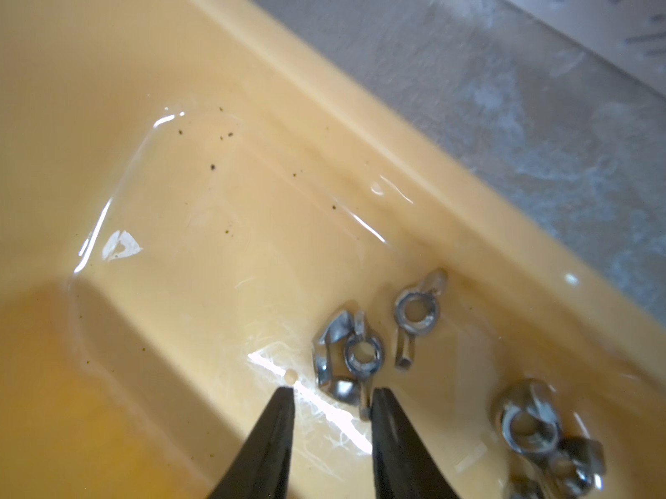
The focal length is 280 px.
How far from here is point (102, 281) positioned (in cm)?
13.4

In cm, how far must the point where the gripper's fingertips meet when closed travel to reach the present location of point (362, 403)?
2.2

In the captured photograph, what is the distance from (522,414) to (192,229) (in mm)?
143

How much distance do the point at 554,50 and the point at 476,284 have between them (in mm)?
78

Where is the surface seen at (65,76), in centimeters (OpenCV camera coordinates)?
(-8.7, -5.2, 9.0)

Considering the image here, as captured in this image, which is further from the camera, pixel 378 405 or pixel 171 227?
pixel 171 227

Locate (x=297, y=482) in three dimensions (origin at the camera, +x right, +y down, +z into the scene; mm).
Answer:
(-15, 94, 122)

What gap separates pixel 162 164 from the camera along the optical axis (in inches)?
4.83

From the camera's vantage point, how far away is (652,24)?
75 mm

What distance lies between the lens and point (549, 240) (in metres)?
0.098

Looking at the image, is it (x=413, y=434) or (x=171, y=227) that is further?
(x=171, y=227)

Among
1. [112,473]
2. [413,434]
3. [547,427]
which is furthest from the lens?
[112,473]

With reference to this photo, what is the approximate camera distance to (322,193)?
0.359 feet

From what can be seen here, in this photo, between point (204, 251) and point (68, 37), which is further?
point (204, 251)

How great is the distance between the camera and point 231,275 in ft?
0.396

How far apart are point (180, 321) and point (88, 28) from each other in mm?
103

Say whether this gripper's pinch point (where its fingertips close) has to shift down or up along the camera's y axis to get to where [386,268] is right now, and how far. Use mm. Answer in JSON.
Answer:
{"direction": "up", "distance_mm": 43}

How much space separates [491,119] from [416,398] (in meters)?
0.100

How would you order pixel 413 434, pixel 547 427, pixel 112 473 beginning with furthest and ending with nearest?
1. pixel 112 473
2. pixel 547 427
3. pixel 413 434

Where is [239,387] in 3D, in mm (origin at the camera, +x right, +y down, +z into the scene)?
(-41, 57, 124)

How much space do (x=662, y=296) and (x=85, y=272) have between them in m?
0.231

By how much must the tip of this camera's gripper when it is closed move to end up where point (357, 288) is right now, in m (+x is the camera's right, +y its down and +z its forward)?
(0.009, -0.036, 0.014)

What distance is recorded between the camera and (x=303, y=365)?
0.118m

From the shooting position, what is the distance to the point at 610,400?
93 millimetres

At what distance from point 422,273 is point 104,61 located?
131mm

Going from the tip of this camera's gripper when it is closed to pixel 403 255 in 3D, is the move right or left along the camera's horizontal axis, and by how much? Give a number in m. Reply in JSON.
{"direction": "right", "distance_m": 0.026}

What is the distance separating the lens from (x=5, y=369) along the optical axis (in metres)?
0.114
